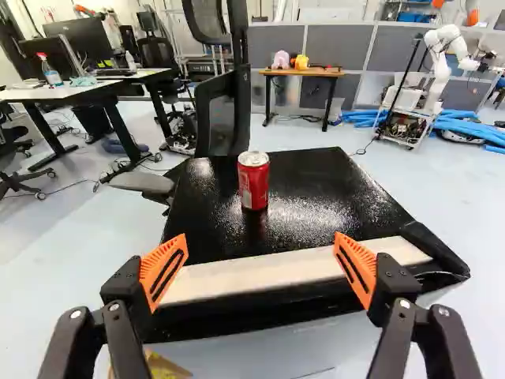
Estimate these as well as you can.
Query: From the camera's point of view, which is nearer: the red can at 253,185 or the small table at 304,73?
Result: The red can
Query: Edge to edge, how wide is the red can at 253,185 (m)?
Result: 0.054 m
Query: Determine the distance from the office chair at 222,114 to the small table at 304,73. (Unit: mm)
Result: 2128 mm
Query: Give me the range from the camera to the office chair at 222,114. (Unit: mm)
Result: 644 mm
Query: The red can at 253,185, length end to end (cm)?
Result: 11.2 cm
